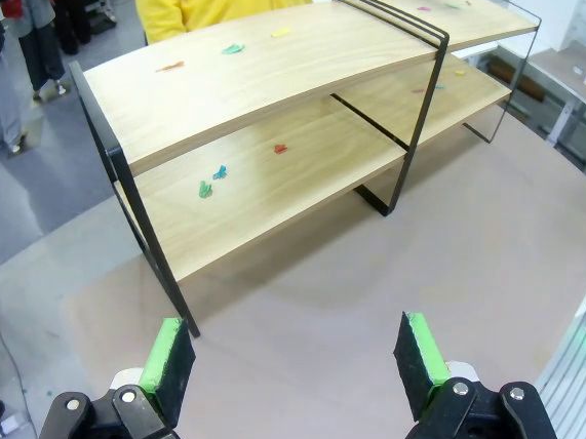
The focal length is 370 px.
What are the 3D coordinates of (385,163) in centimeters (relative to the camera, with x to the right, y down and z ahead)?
(13.8, -8.3, 54.0)

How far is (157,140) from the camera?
28.7 cm

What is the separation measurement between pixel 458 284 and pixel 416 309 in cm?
9.7

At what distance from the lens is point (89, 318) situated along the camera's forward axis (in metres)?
0.528

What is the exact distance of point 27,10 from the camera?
144.2 cm

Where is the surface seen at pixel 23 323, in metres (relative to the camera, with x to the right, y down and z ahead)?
(-1.018, 0.390, 1.106)

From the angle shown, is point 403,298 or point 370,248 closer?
point 403,298

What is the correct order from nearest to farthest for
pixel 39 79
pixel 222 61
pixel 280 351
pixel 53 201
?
pixel 222 61
pixel 280 351
pixel 53 201
pixel 39 79

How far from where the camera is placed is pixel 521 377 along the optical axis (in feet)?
1.597

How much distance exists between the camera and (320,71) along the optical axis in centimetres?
35.7

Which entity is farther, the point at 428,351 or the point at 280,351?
the point at 280,351

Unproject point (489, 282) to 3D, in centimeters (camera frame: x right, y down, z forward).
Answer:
(35.3, 11.2, 60.0)

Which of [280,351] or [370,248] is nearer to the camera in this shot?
[280,351]

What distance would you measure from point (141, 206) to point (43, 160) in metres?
1.958

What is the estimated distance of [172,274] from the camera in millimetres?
408

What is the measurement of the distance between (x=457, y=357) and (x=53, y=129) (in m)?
2.361

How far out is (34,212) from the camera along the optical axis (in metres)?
1.523

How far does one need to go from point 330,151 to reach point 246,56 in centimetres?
21.9

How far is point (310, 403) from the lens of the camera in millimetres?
472

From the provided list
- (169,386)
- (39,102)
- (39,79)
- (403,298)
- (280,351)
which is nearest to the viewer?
(169,386)

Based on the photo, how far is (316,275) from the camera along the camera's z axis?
0.600 metres

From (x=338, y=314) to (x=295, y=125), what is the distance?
30.6cm

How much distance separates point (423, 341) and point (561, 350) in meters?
0.791
